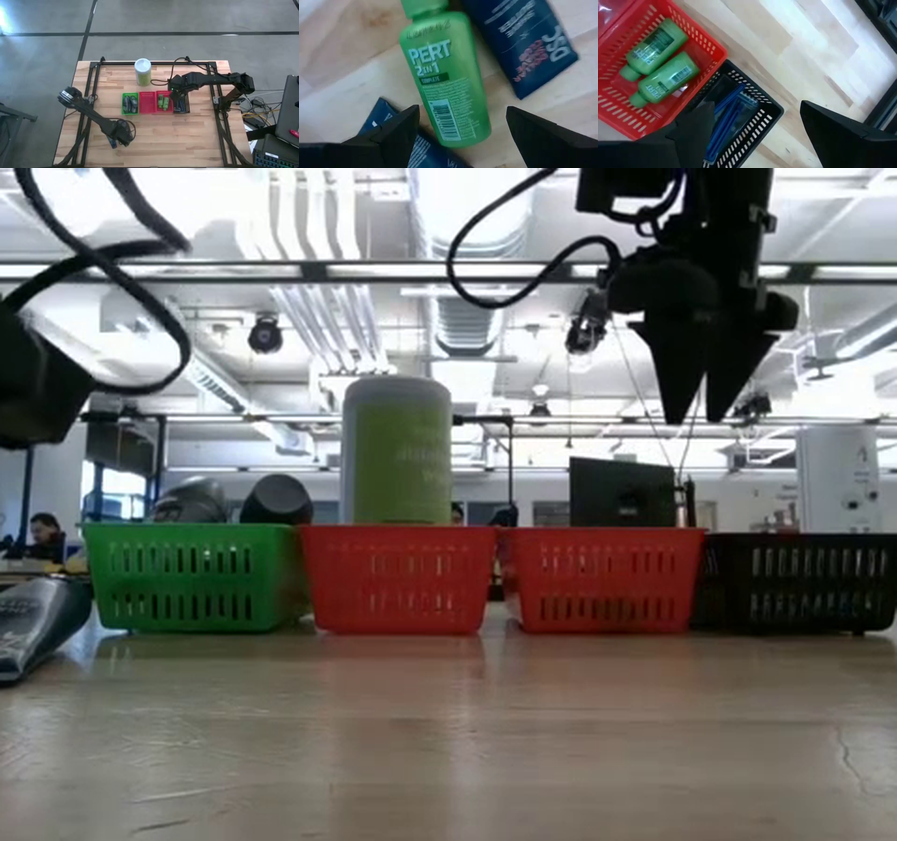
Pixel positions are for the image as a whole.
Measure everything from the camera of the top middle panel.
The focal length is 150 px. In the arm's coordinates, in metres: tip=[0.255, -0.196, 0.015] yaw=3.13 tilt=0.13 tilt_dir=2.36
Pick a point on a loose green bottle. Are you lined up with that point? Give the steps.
Loose green bottle: pixel (446, 79)
Going straight down, the gripper lands at: (463, 111)
Error right in the picture ≈ -0.013 m
Error up in the picture ≈ 0.033 m
Picture right, in the arm's axes = (cos(yaw), sin(yaw)) = (cos(3.13), sin(3.13)) = (-1.000, 0.012)
Picture up, in the arm's axes = (-sin(yaw), cos(yaw)) = (-0.012, -1.000)
Move = error right × picture right + error up × picture up = -0.013 × (-1.000, 0.012) + 0.033 × (-0.012, -1.000) = (0.013, -0.033) m
New position = tip + move = (0.255, -0.196) + (0.013, -0.033) = (0.268, -0.229) m
Distance to move = √(0.013² + (-0.033)²) = 0.035 m
Lined up (within 0.02 m)? 0.035 ≥ 0.02, so no
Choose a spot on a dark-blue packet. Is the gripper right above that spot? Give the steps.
Dark-blue packet: pixel (523, 42)
Going straight down, the gripper lands at: (463, 111)
Error right in the picture ≈ 0.028 m
Error up in the picture ≈ 0.050 m
Picture right, in the arm's axes = (cos(yaw), sin(yaw)) = (cos(3.13), sin(3.13)) = (-1.000, 0.012)
Picture up, in the arm's axes = (-sin(yaw), cos(yaw)) = (-0.012, -1.000)
Move = error right × picture right + error up × picture up = 0.028 × (-1.000, 0.012) + 0.050 × (-0.012, -1.000) = (-0.029, -0.050) m
New position = tip + move = (0.255, -0.196) + (-0.029, -0.050) = (0.226, -0.246) m
Distance to move = √((-0.029)² + (-0.050)²) = 0.058 m
Lined up (within 0.02 m)? 0.058 ≥ 0.02, so no
